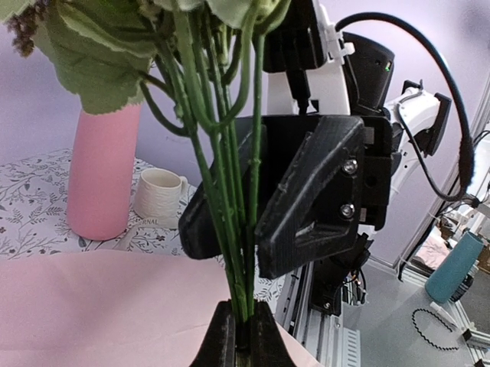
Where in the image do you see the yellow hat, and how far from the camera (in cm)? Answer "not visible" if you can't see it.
not visible

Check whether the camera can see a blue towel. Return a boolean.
false

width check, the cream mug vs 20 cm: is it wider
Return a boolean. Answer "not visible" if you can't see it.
false

